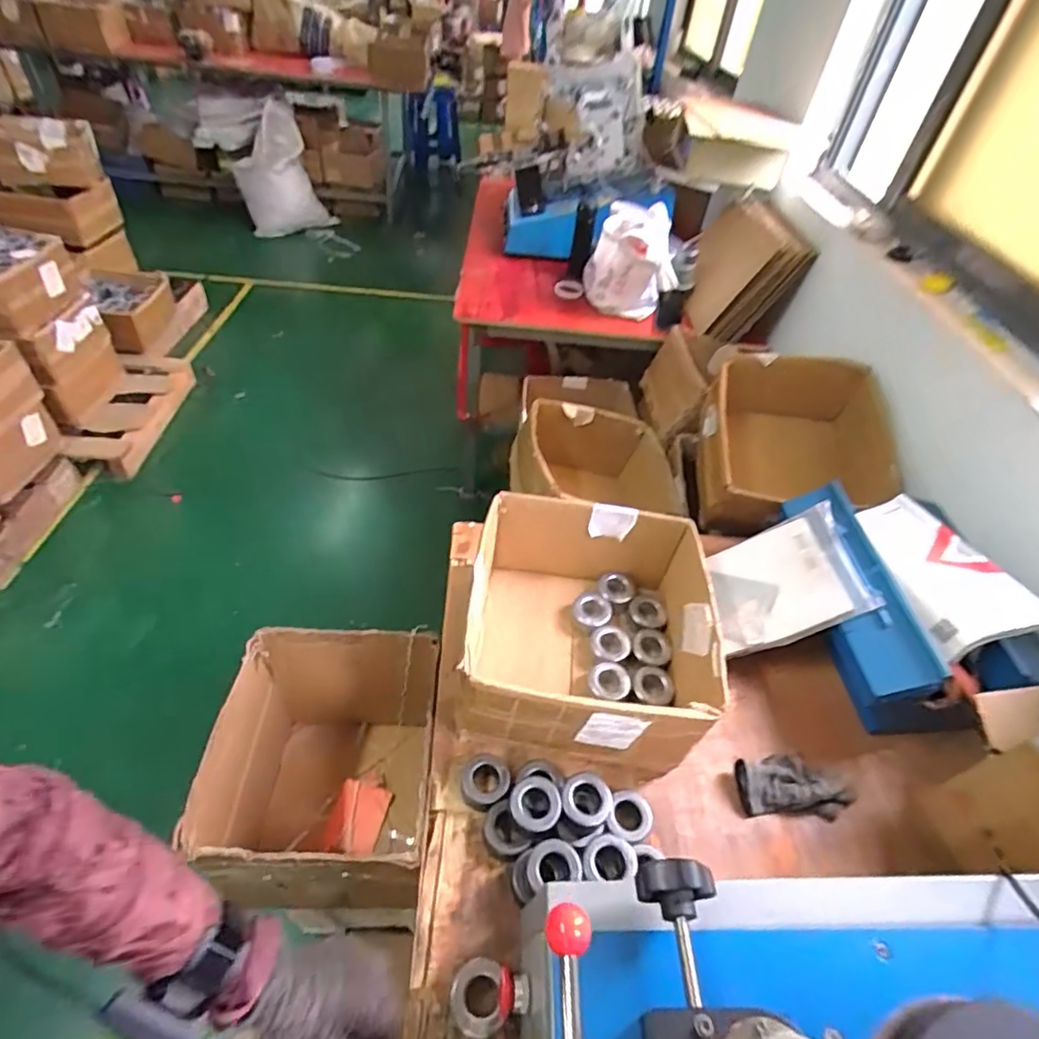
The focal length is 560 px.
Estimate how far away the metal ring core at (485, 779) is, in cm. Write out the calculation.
Endpoints: (485, 754), (485, 810)
Real size ≈ 7.3 cm
Apparent size = 810 - 754 = 56 px
Distance from the camera = focal length * real size / apparent size = 560 * 7.3 / 56 = 73.0 cm
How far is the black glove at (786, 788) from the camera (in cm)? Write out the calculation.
Endpoints: (736, 791), (854, 796)
Real size ≈ 16.1 cm
Apparent size = sqrt((854 - 736)^2 + (796 - 791)^2) = 118 px
Distance from the camera = focal length * real size / apparent size = 560 * 16.1 / 118 = 76.4 cm
